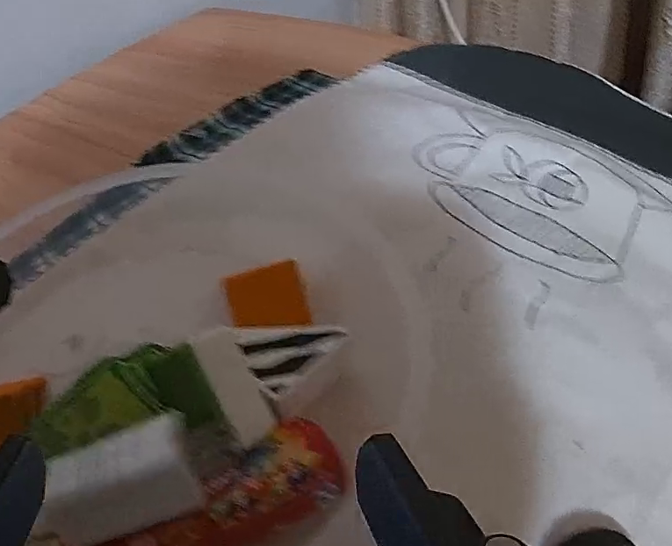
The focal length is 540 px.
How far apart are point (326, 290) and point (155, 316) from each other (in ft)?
0.257

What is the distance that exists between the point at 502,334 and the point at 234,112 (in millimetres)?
235

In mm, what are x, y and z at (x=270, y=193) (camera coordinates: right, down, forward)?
(-35, -43, 289)

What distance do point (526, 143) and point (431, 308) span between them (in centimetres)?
15.0

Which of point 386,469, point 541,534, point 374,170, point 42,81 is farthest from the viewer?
point 42,81

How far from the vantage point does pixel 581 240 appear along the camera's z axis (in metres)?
0.262

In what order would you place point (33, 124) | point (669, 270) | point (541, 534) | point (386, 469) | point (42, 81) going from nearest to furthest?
1. point (386, 469)
2. point (541, 534)
3. point (669, 270)
4. point (33, 124)
5. point (42, 81)

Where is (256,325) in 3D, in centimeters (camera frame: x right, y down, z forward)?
(-3.0, 2.0, 20.3)

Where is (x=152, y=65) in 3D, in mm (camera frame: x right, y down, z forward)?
(-164, -198, 461)

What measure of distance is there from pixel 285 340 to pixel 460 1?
619 millimetres

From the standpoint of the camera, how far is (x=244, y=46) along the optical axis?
470mm

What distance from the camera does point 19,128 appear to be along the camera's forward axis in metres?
0.398

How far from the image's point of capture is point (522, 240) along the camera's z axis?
26.2 centimetres

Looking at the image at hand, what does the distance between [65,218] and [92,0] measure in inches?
13.00

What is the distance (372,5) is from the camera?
70.5cm

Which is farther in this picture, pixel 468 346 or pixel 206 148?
pixel 206 148

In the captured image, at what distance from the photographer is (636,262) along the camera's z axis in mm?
249

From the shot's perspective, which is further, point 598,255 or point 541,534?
point 598,255

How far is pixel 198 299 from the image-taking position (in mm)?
241

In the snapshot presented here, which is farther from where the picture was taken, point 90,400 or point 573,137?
point 573,137

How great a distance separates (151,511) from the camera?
133mm

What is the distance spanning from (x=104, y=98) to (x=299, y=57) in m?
0.172

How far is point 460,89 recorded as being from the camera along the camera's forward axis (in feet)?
1.193
